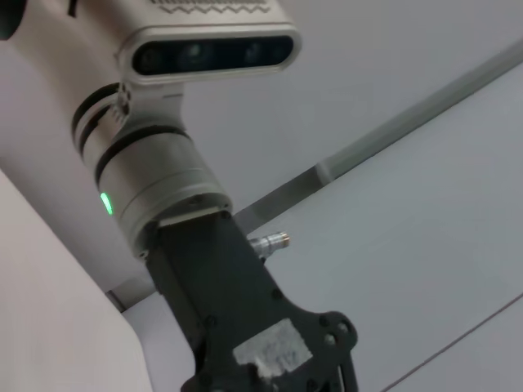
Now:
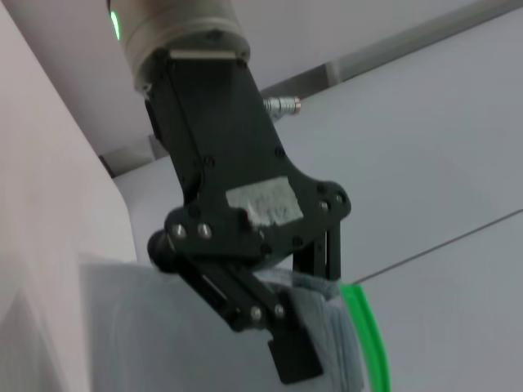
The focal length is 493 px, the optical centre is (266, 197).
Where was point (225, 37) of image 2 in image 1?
[206, 197]
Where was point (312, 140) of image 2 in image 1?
[314, 242]
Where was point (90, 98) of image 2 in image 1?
[93, 239]
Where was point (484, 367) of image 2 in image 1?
out of view
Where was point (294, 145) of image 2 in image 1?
[297, 249]
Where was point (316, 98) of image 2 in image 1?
[310, 199]
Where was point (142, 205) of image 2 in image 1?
[155, 336]
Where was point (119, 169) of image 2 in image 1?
[129, 299]
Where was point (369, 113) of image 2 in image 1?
[364, 207]
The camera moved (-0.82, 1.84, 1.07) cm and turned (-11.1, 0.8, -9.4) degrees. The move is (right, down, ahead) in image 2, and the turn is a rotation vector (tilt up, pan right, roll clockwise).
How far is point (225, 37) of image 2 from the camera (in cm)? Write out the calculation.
Match in image 1: (206, 197)
Lens distortion: small
Without the rotation = (206, 197) rotated by (11.1, -0.8, 9.4) degrees = (206, 90)
Parallax in y = 90 - 37 = 53 px
Pixels from centre = 90 - 197 = -107 px
Depth = (focal length · move down - pixels from centre · move ahead) / parallax = (493 · 1.84 - (-107) · 1.07) / 53 = (907.12 - (-114.49)) / 53 = 1021.61 / 53 = 19.3 cm
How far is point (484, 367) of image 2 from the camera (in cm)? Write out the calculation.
Match in image 1: out of view, so can't triangulate
Depth ≈ 44.4 cm
